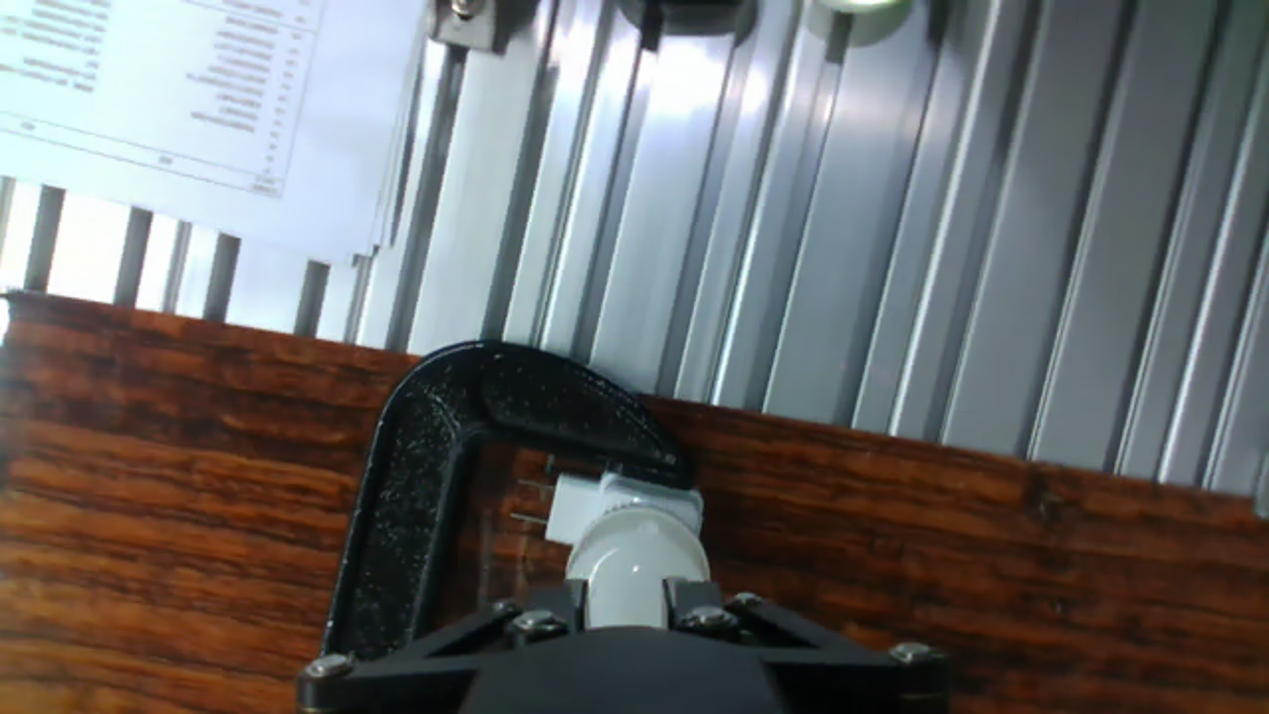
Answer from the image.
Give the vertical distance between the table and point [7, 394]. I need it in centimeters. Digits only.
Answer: 0.0
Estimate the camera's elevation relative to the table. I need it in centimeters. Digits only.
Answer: 39.1
